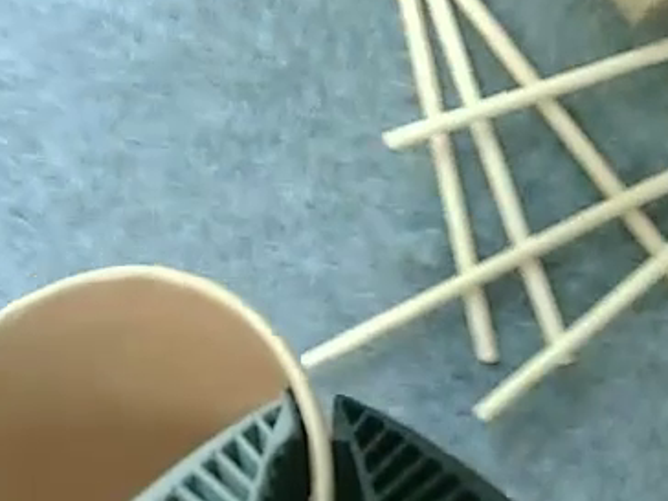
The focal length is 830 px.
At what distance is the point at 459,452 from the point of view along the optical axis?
0.854 ft

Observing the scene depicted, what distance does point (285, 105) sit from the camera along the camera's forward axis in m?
0.263

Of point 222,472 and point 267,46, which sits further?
point 267,46

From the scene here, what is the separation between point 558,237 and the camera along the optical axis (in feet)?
0.805

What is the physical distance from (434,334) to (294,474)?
142mm

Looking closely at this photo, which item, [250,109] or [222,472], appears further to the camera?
[250,109]

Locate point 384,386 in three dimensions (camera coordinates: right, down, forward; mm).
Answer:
(16, 43, 259)

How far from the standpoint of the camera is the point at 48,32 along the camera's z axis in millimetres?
277

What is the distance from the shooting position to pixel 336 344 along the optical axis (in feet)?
0.864

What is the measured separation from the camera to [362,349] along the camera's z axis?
258 millimetres

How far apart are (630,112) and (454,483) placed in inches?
6.55

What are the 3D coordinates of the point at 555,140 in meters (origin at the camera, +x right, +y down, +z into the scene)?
(0.065, -0.032, 0.245)

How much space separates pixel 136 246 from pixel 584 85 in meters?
0.147

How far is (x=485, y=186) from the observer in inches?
9.80

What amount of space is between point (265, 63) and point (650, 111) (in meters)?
0.117

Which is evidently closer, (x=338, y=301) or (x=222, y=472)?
(x=222, y=472)

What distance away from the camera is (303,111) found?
0.858 feet
